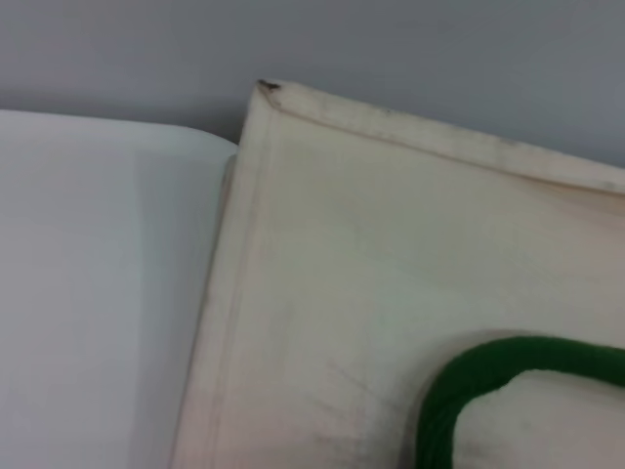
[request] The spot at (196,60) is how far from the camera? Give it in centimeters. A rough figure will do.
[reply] I'd estimate 26 centimeters.
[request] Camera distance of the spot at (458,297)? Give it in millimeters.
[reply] 247 millimeters, roughly.
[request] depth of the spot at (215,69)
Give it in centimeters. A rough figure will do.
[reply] 27 centimeters.
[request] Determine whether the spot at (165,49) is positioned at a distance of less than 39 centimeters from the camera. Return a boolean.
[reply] True
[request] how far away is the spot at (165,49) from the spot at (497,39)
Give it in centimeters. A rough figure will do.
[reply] ~16 centimeters
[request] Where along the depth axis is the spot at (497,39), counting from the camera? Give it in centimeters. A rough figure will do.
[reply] Approximately 29 centimeters.
